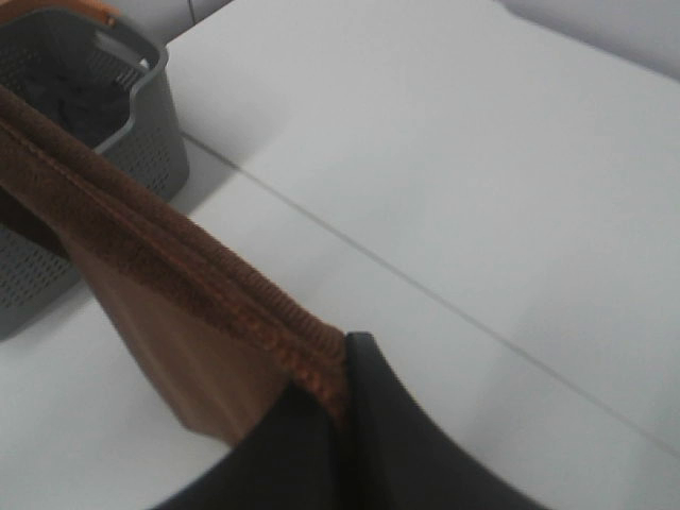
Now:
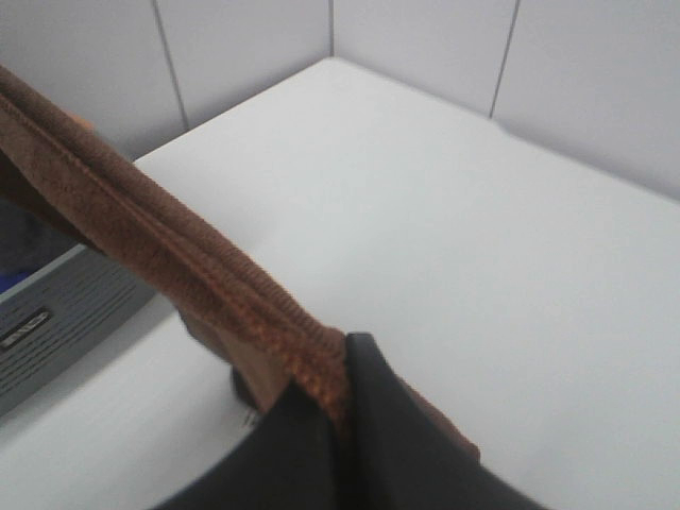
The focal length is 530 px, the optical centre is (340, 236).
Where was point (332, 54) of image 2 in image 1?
out of view
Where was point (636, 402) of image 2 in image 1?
[621, 252]
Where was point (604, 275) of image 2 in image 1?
[594, 147]
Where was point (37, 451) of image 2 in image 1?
[95, 318]
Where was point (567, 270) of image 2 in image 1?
[561, 144]
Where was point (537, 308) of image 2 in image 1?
[533, 179]
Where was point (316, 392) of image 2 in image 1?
on the gripper
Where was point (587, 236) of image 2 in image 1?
[579, 112]
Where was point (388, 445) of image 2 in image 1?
on the gripper
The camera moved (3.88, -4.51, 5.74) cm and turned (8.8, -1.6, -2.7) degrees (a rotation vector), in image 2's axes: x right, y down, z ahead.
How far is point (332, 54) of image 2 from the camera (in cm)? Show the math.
In image 1: out of view, so can't triangulate
Estimated depth ≈ 118.1 cm
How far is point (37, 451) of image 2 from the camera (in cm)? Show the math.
In image 1: (95, 318)
Lens distortion: small
With the camera's turn undone = (95, 318) rotated by (-8.8, 1.6, 2.7) degrees = (99, 391)
Disparity in x = 99 - 37 = 62 px
Pixels from centre = 99 - 340 = -241 px
Depth = (focal length * move right - pixels from centre * move ahead) / disparity = (530 * 3.88 - (-241) * 5.74) / 62 = (2056.4 - (-1383.34)) / 62 = 3439.74 / 62 = 55.5 cm
